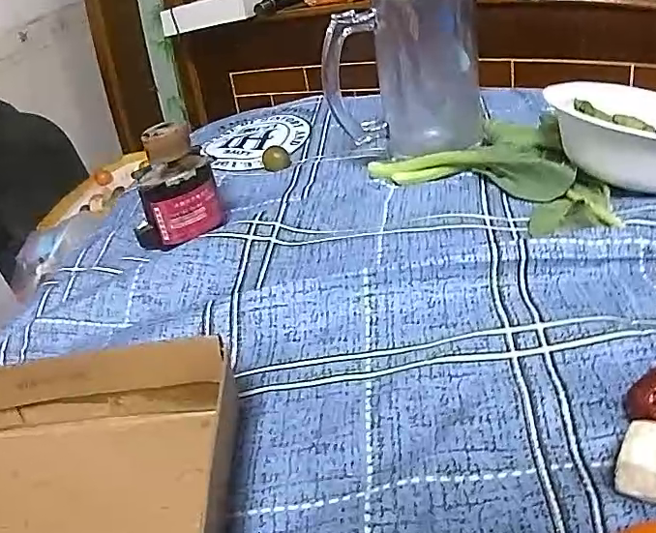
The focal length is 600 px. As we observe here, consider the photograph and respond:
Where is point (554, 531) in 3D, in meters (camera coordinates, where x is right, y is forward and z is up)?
(0.077, 0.181, -0.092)

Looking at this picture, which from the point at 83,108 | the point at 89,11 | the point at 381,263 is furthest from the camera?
the point at 83,108

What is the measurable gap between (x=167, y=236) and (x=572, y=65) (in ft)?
2.436

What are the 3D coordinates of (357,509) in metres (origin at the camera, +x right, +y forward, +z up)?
(0.009, 0.209, -0.090)

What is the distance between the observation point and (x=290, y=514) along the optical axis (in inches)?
8.59

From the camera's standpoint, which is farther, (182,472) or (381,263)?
(381,263)

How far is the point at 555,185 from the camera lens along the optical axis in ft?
1.289

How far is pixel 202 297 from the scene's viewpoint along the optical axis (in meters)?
0.365

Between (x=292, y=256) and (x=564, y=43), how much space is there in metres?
0.722

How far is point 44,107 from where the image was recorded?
4.674ft

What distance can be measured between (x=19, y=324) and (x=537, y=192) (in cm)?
37.0

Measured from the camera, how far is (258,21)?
1102 mm

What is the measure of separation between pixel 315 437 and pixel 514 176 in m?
0.261

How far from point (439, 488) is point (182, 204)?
0.290 metres

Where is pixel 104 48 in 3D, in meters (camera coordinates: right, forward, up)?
(-0.570, 1.336, 0.547)

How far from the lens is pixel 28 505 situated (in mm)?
239

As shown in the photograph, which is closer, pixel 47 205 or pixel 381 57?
pixel 381 57

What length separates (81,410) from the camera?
281 mm

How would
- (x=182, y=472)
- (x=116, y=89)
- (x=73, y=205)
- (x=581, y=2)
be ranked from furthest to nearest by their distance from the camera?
(x=116, y=89), (x=73, y=205), (x=581, y=2), (x=182, y=472)

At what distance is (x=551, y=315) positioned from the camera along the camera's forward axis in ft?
0.934

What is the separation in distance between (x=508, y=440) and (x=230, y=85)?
3.749 ft

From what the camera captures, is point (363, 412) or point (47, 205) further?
point (47, 205)

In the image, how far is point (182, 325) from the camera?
326 millimetres
